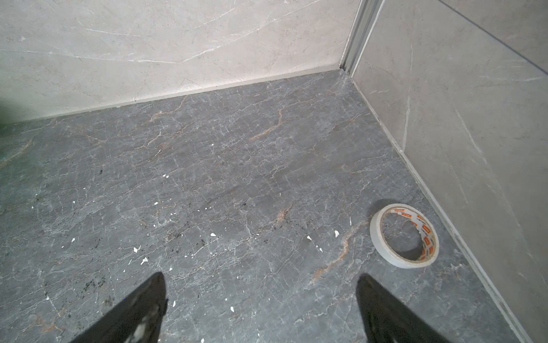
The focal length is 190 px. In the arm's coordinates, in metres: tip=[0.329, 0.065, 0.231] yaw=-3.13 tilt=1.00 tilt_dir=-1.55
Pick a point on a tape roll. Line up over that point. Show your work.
Tape roll: pixel (406, 211)
Going straight down, the gripper lands at: (262, 289)
Error right in the image ~ 0.242 m
Error up in the image ~ 0.102 m
Image right, in the arm's axes = (cos(yaw), sin(yaw)) = (cos(-3.13), sin(-3.13)) = (-1.000, -0.012)
Image up, in the arm's axes = (-sin(yaw), cos(yaw)) = (0.012, -1.000)
Move = error right * image right + error up * image up = 0.242 * (-1.000, -0.012) + 0.102 * (0.012, -1.000) = (-0.241, -0.105) m
Target = tip + move = (0.329, 0.065) + (-0.241, -0.105) = (0.088, -0.040) m
Distance to move = sqrt((-0.241)**2 + (-0.105)**2) = 0.263 m
Lined up to begin with (within 0.02 m)? 0.263 >= 0.02, so no
